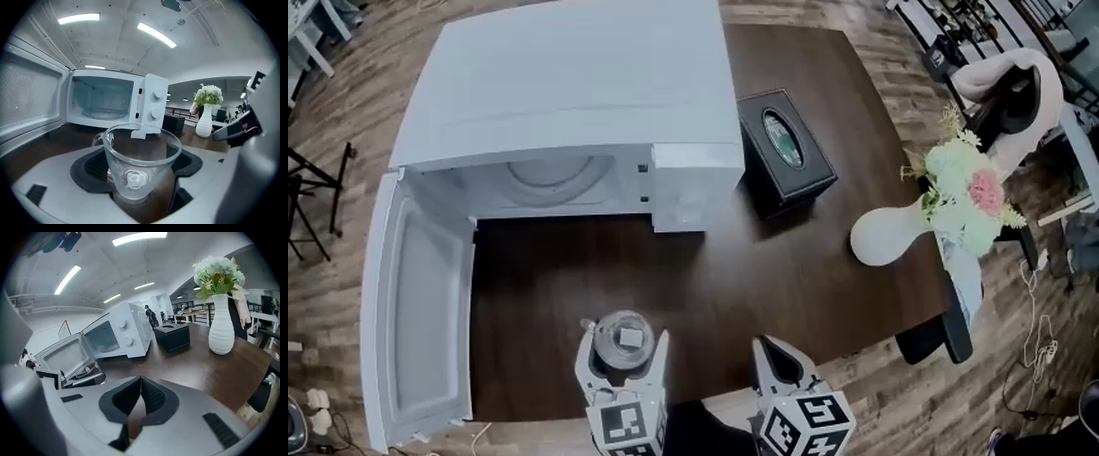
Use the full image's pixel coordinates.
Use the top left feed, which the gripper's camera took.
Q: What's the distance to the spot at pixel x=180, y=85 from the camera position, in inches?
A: Roughly 114.3 in
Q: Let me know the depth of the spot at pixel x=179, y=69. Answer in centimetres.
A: Roughly 247.8 cm
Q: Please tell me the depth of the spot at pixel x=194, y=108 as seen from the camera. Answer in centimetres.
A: Roughly 71.4 cm
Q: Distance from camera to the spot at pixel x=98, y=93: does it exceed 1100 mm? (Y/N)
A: N
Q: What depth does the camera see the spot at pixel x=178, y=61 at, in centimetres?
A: Roughly 241.1 cm
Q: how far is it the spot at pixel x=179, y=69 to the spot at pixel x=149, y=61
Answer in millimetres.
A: Roughly 1938 mm
